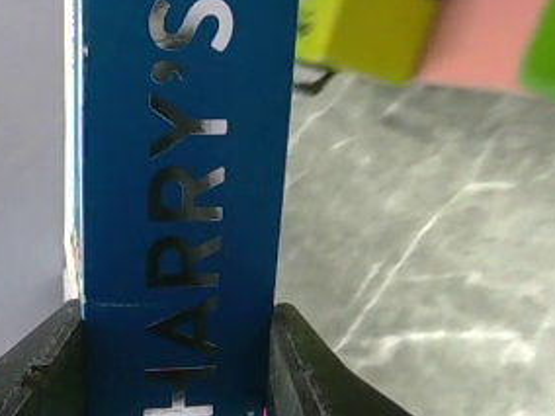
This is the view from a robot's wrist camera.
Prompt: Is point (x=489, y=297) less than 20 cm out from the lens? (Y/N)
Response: N

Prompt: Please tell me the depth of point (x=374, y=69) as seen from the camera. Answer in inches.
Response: Point (x=374, y=69) sits about 14.8 in away.

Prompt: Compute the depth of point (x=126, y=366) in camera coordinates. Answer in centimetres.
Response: I'd say 13.0 cm.

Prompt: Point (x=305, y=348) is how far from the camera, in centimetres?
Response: Approximately 11.5 cm.

